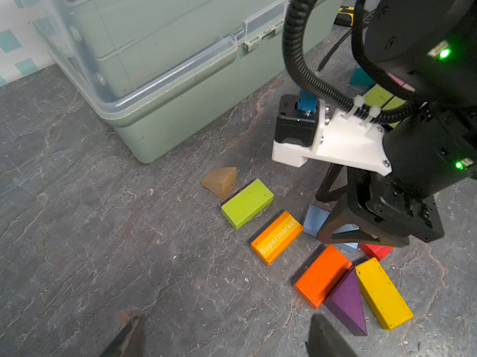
Tell me which way, left or right, the TCP should go for the yellow bar @ x=383, y=293. Tell me briefly. That's right.
Is the yellow bar @ x=383, y=293 beyond where the jaws end up after a 7 cm advance along their pointing direction? Answer yes or no. yes
